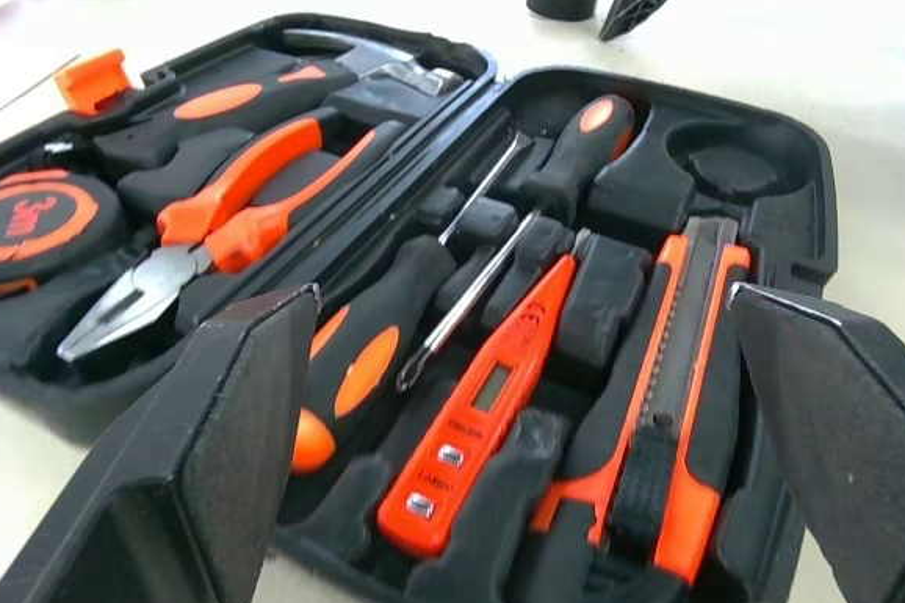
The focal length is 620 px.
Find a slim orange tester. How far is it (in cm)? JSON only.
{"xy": [476, 412], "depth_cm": 16.2}
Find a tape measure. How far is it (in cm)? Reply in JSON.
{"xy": [30, 216], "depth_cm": 21.3}
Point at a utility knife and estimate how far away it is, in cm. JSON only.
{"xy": [681, 381], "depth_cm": 17.1}
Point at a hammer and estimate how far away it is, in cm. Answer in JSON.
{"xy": [374, 52], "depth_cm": 31.8}
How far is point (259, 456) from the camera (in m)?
0.075
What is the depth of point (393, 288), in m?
0.191
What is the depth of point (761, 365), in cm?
9.4
